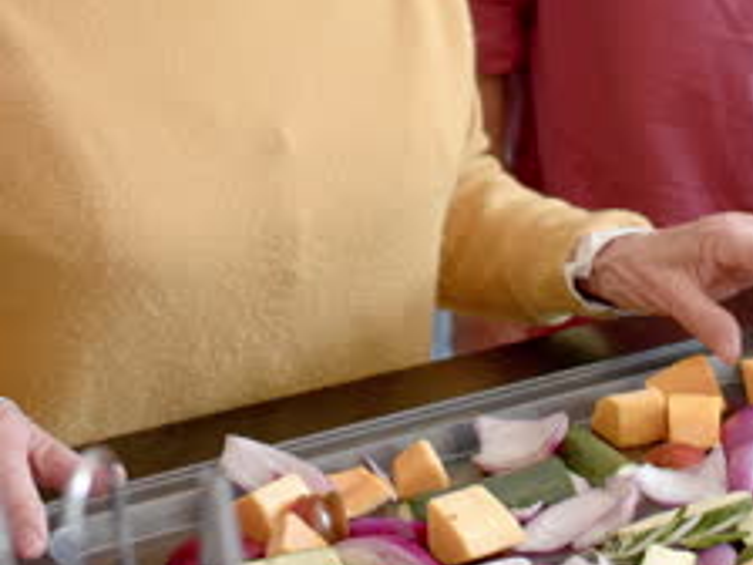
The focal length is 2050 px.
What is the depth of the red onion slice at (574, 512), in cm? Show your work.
Opposite edges: (521, 550), (638, 484)
Physical size ≈ 8.2 cm
Apparent size = √((638 - 521)² + (550 - 484)²) = 134 px
Distance = focal length · physical size / apparent size = 2050 · 8.2 / 134 = 125.4 cm
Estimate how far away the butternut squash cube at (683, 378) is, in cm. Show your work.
Opposite edges: (645, 384), (720, 384)
Physical size ≈ 5.1 cm
Apparent size = 720 - 645 = 75 px
Distance = focal length · physical size / apparent size = 2050 · 5.1 / 75 = 139.4 cm
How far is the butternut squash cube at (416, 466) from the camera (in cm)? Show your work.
Opposite edges: (412, 443), (434, 495)
Physical size ≈ 3.6 cm
Apparent size = √((434 - 412)² + (495 - 443)²) = 56 px
Distance = focal length · physical size / apparent size = 2050 · 3.6 / 56 = 131.8 cm
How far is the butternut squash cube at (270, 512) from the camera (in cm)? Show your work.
Opposite edges: (298, 475), (243, 539)
Physical size ≈ 5.1 cm
Apparent size = √((298 - 243)² + (539 - 475)²) = 84 px
Distance = focal length · physical size / apparent size = 2050 · 5.1 / 84 = 124.5 cm
